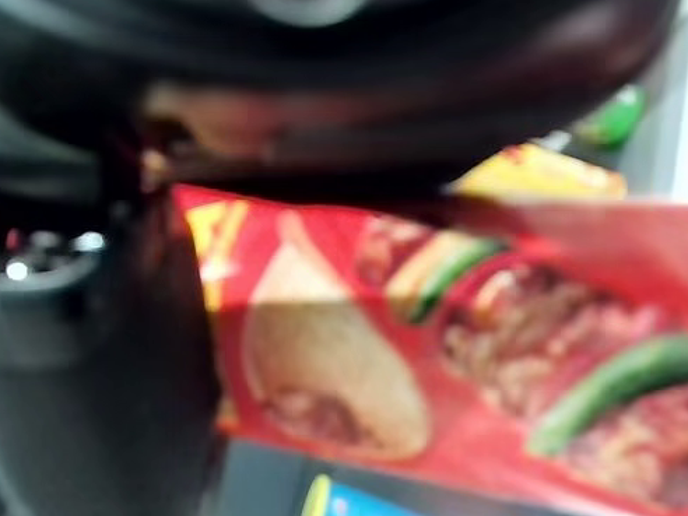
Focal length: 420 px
Determine whether pixel (150, 281) or pixel (389, 227) is closer to the camera. Reply in plain English.
It looks like pixel (150, 281) is nearer.
From where the camera stands, is pixel (569, 97) or pixel (464, 378) closer? Reply in plain English.
That would be pixel (569, 97).
Roughly how far is pixel (621, 326) from pixel (150, 281) in the actual scene, in cm? Reply in plain English.
That's roughly 7.9 cm.
Compute the depth of pixel (204, 111) in camera coordinates. Use cm. Reply in plain English.
Pixel (204, 111) sits about 5.6 cm away.
How far away does pixel (467, 446) sit from the point where this was shot, in cm? Reply in plain English.
7.9 cm from the camera.
Along the viewing direction, how far away is pixel (621, 326), in cm? Reply in plain English.
Maybe 7.4 cm.
